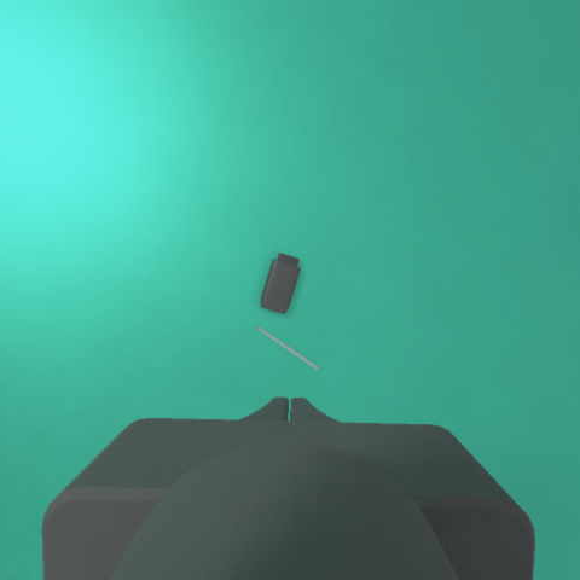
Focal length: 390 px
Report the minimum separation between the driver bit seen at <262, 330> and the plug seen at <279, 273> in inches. 0.6 in
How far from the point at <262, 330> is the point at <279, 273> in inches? 1.9 in
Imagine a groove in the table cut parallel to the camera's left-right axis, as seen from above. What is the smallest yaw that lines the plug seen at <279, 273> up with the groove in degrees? 73°
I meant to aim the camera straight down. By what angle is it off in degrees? 12°
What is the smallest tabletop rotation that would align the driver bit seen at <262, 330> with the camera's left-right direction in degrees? 36°
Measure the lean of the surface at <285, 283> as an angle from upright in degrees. 89°
